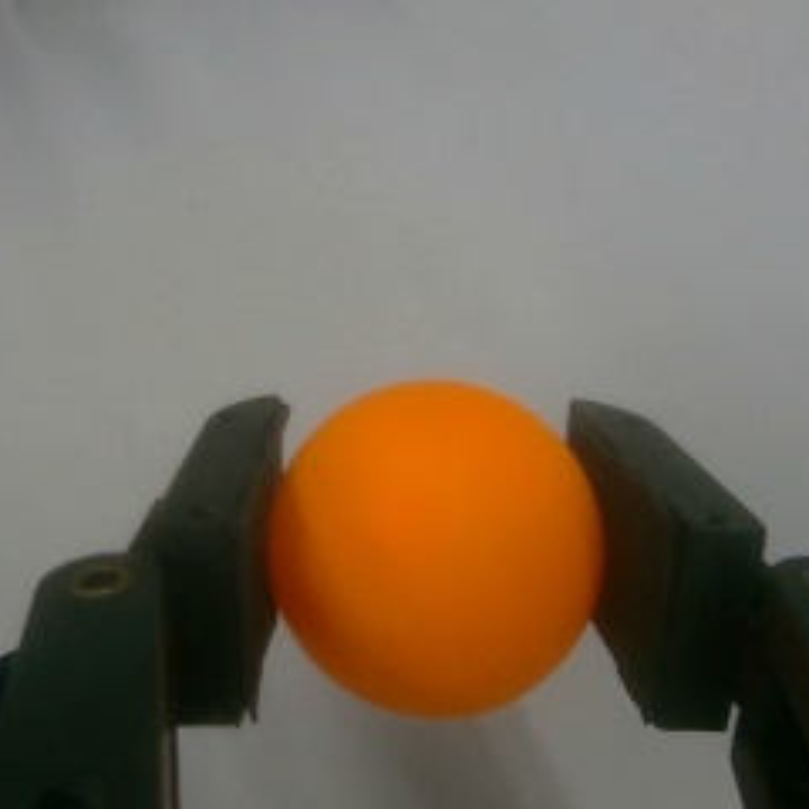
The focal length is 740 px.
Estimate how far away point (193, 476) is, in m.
0.080
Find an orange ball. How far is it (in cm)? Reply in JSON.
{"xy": [433, 530], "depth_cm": 7.6}
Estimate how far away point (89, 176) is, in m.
0.223
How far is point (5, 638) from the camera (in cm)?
15.1
